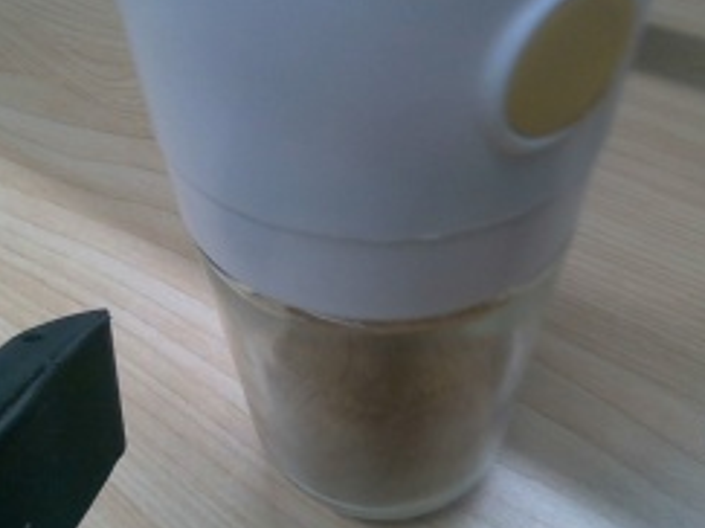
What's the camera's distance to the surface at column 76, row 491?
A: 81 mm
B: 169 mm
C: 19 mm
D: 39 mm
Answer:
A
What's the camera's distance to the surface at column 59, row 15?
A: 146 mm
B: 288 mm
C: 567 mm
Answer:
B
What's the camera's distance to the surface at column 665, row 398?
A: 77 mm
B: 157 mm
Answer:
B
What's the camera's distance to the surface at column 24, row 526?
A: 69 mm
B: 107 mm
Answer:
A
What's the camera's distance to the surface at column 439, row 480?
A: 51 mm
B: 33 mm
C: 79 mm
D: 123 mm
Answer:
D
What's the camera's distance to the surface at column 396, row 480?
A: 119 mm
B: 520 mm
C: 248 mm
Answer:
A
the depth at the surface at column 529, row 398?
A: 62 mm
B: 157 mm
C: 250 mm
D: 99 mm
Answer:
B
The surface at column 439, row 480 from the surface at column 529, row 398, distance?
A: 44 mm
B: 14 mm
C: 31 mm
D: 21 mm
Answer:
A
